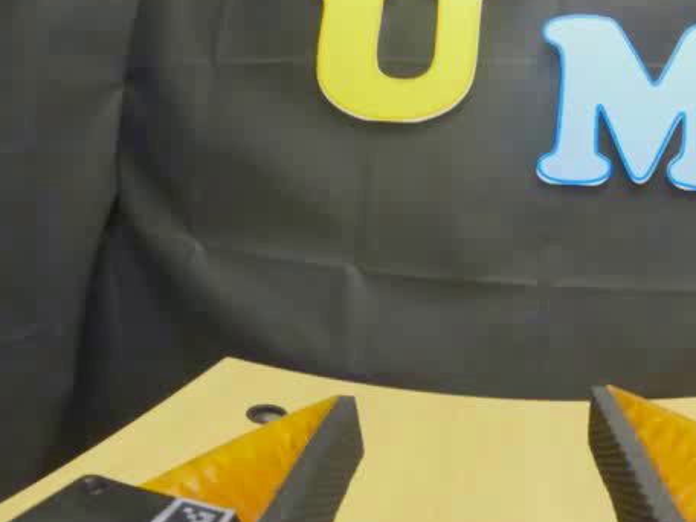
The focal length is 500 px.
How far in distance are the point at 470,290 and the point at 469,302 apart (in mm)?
26

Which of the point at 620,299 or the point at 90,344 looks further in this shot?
the point at 90,344

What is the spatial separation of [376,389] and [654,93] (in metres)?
0.761

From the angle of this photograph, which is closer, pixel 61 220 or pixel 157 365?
pixel 61 220

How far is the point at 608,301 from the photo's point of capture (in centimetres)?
78.8

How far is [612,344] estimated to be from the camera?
2.612 ft

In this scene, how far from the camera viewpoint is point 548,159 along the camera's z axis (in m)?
0.788

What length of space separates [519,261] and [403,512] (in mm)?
541

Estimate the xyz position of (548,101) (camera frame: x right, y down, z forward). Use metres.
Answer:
(0.354, -0.323, 0.776)

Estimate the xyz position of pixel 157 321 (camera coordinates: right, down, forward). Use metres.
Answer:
(-0.460, 0.176, 1.110)

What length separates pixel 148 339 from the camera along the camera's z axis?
1.129 meters

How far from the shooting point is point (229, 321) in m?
1.042

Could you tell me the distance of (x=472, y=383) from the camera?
0.890 metres

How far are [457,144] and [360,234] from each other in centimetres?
26.4

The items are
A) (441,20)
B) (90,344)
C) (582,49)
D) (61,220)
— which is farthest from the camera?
(90,344)

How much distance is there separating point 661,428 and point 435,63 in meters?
0.881

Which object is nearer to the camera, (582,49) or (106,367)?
(582,49)

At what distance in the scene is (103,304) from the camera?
1.113 metres

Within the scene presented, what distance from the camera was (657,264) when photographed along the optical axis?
0.745 meters

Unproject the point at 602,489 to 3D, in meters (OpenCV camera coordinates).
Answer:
(0.277, 0.336, 0.482)

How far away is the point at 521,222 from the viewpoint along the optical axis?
824 mm

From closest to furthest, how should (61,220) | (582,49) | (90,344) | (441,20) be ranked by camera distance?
(582,49)
(441,20)
(61,220)
(90,344)

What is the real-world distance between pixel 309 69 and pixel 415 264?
1.624 feet
